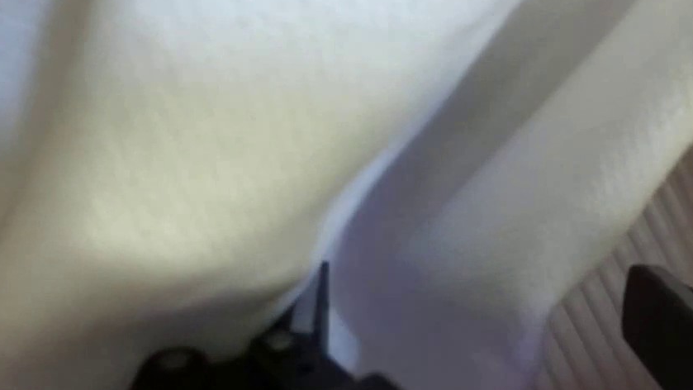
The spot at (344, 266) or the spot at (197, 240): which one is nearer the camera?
The spot at (197, 240)
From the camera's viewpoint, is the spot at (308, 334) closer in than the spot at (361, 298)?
Yes
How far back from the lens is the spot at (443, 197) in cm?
Around 14.3 centimetres
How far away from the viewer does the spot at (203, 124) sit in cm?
Around 9.6 centimetres
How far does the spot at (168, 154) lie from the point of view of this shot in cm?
Around 9.6 centimetres
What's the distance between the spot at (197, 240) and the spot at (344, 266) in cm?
Around 6.3 centimetres
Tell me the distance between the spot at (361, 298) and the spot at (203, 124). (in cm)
Around 7.7 centimetres
